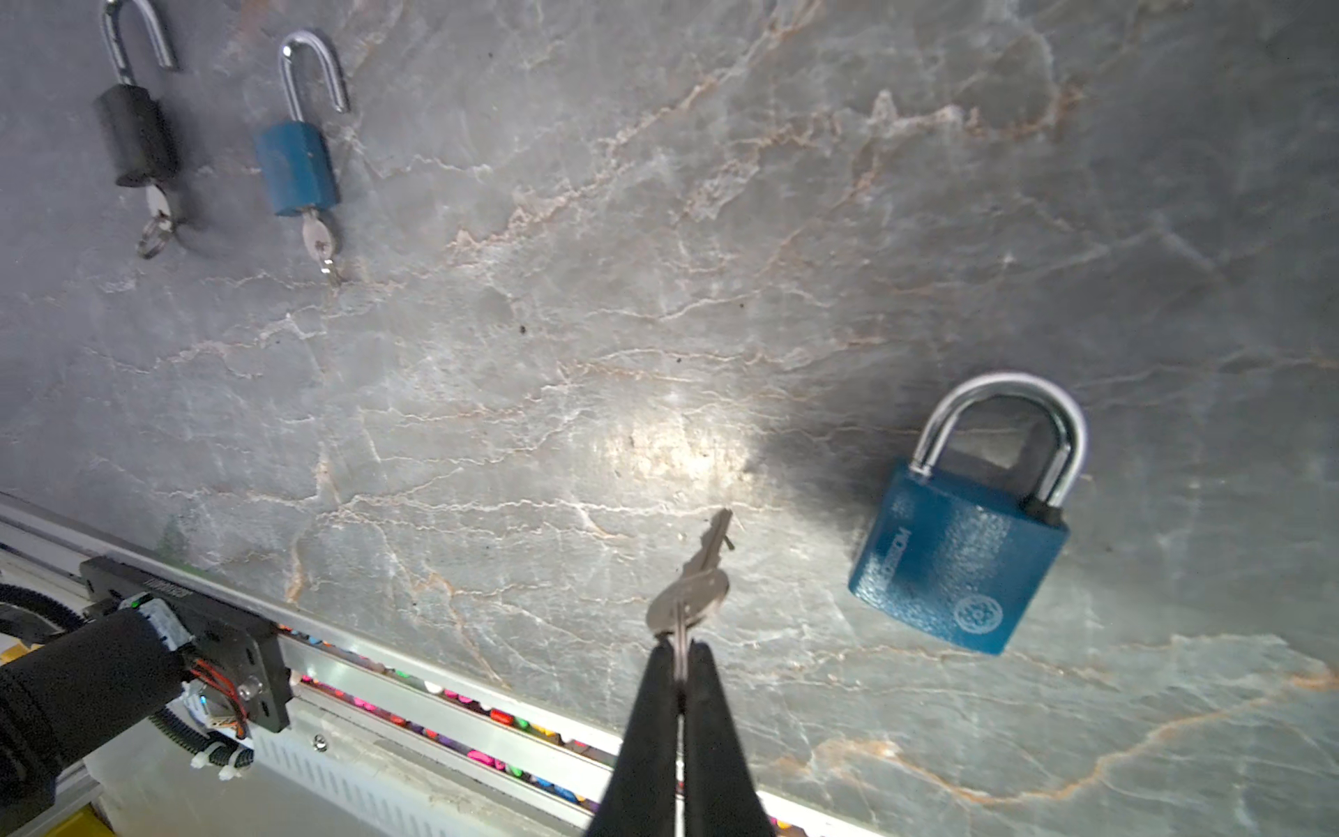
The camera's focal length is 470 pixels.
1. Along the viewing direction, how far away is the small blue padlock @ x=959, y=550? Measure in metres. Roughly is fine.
The camera is 0.11 metres from the small blue padlock @ x=959, y=550.
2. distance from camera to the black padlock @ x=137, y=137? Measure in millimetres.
188 millimetres from the camera.
